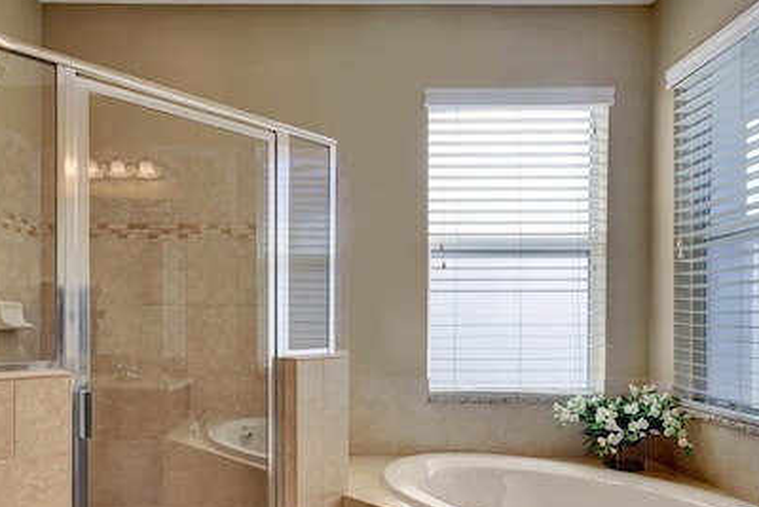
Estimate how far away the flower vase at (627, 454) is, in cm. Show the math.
Edges: (602, 459), (646, 459)
Real span ~ 18.4 cm
Span in pixels = 646 - 602 = 44 px
Focal length ~ 550 px
Distance from the camera = focal length * real span / span in pixels = 550 * 18.4 / 44 = 230.0 cm
